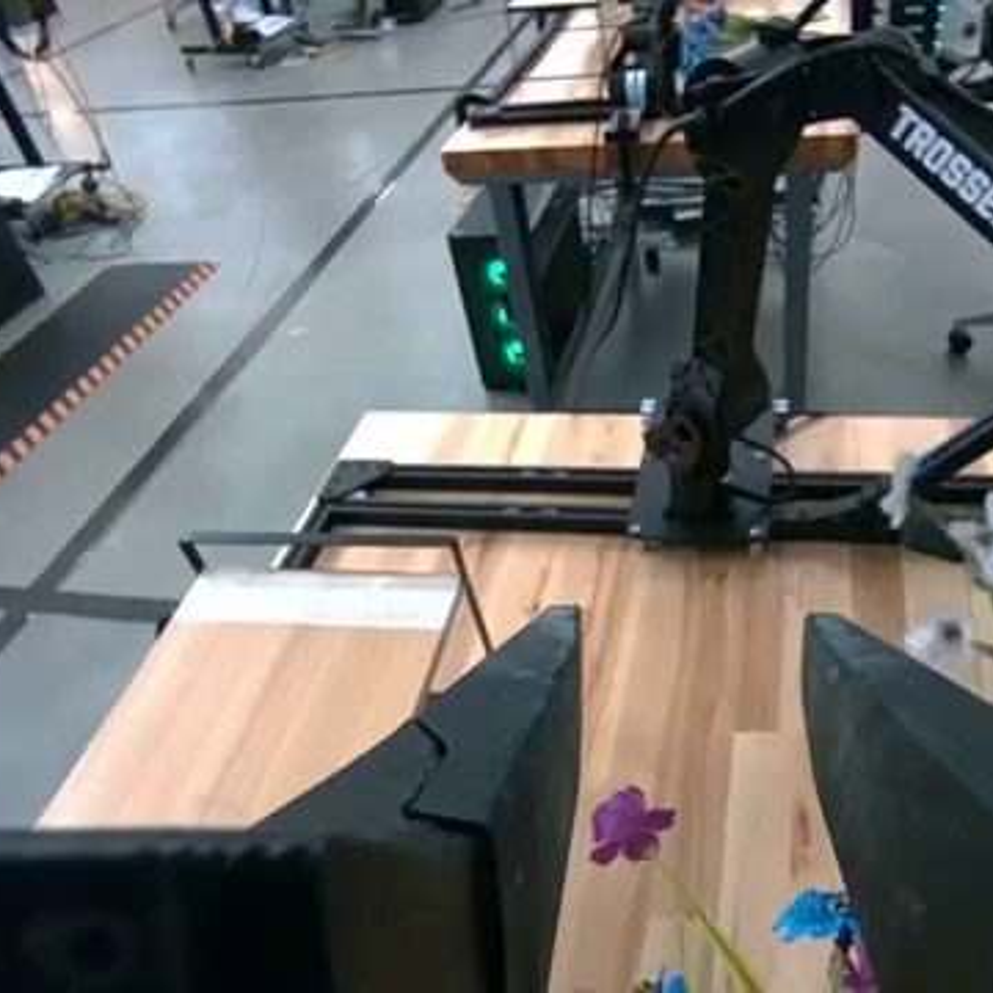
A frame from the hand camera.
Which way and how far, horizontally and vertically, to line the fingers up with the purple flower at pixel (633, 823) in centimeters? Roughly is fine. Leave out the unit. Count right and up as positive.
[-1, -18]

